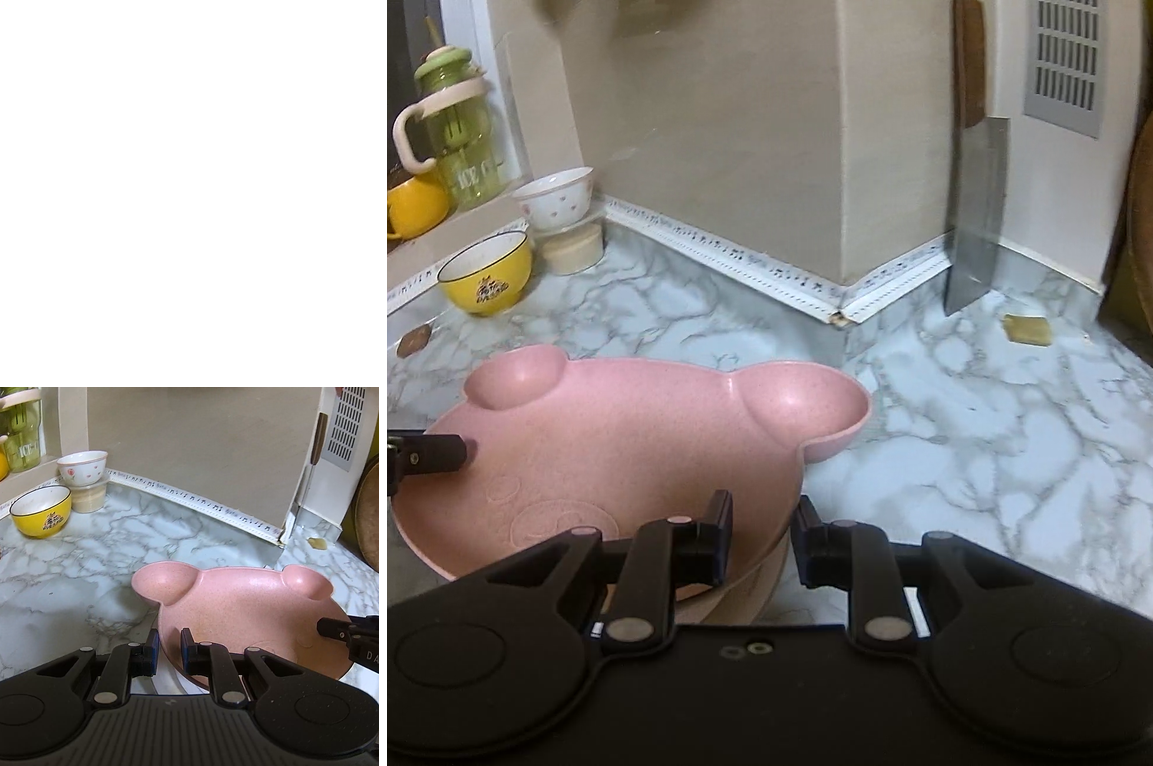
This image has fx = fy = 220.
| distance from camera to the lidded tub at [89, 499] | 42.9 centimetres |
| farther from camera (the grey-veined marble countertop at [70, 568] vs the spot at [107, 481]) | The spot at [107, 481] |
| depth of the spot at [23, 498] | 34.8 centimetres |
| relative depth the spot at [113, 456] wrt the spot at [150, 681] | 21.2 centimetres |
